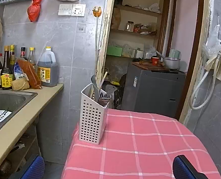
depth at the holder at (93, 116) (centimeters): 45.2
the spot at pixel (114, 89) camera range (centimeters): 201.4
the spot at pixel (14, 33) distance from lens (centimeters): 90.1
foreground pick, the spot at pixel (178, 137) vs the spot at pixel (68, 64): spot at pixel (178, 137)
